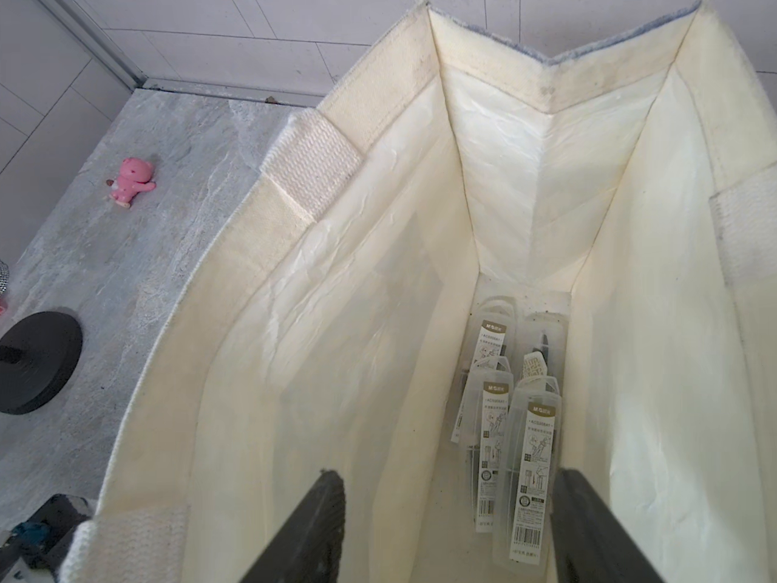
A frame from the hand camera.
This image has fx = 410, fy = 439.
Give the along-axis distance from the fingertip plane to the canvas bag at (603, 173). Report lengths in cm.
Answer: Around 19.4 cm forward.
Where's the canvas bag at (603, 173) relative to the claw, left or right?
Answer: Easy: right.
